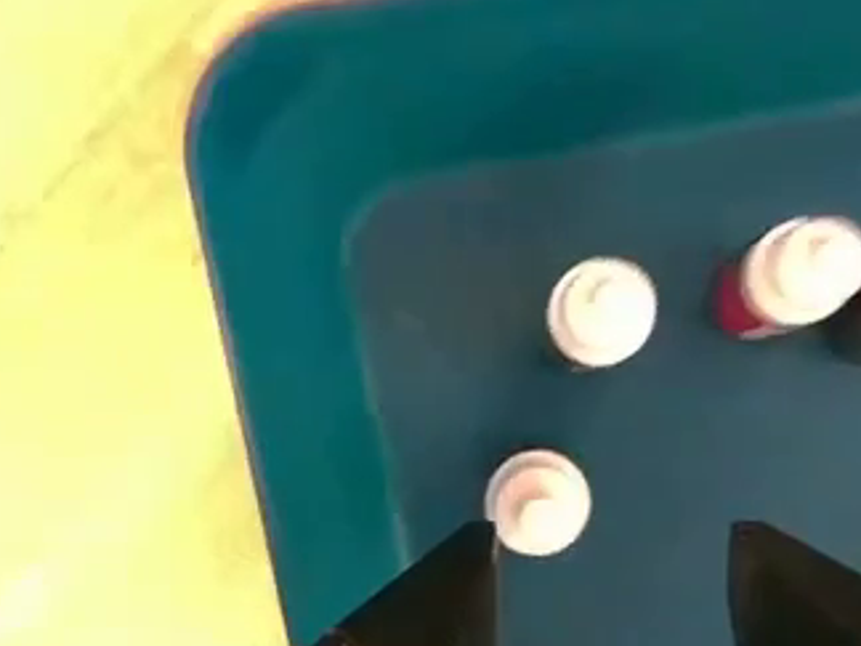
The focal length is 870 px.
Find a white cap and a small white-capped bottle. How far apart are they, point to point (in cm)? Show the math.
White cap: pixel (601, 304), depth ≈ 14.0 cm
Small white-capped bottle: pixel (803, 269), depth ≈ 14.1 cm
Gap across the image ≈ 3.4 cm
Depth gap = 14.1 - 14.0 = 0.1 cm
Total distance = √(gap across the image² + depth gap²) = √(3.4² + 0.1²) = 3.4 cm
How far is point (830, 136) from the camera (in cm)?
18.2
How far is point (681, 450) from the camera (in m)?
0.183
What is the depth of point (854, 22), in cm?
14.5
